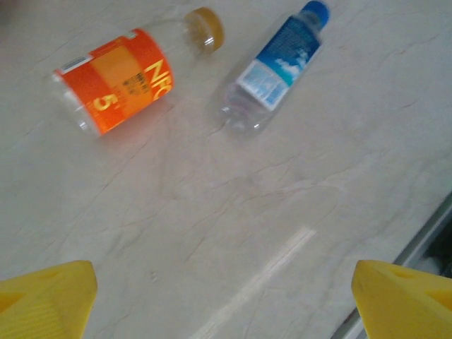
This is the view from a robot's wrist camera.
### Of the two ends of the x-interval covering the orange-label bottle at (124, 74) and the gold cap at (207, 22), which, right or left, is set by the orange-label bottle at (124, 74)?
left

### Suppose a tracker confused the two and placed the gold cap at (207, 22) at the orange-label bottle at (124, 74)'s location. In the image, is its error toward the left or right?
left

